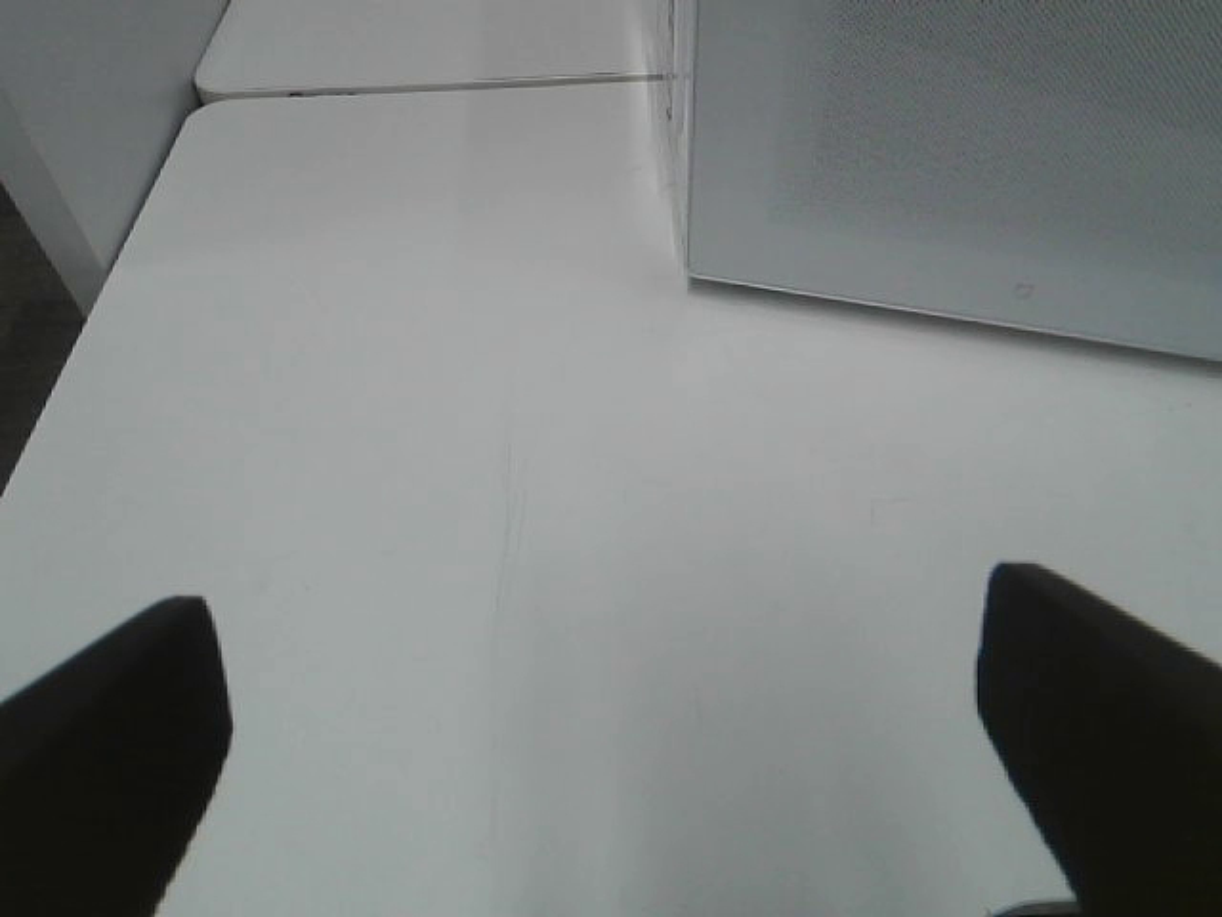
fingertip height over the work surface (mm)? I'd estimate 254 mm.
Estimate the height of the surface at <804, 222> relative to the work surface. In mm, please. Its height is 74 mm.
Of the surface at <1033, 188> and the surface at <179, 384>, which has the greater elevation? It's the surface at <1033, 188>.
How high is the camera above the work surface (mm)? The camera is at 366 mm.
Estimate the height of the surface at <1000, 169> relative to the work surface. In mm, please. Its height is 112 mm.
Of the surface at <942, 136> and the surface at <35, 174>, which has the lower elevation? It's the surface at <35, 174>.
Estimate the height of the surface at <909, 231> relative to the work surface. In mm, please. It's 70 mm up.
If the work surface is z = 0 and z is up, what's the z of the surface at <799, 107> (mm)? Its height is 139 mm.
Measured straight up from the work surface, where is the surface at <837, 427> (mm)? Its height is 0 mm.
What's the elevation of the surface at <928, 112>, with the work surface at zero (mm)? Its height is 138 mm.
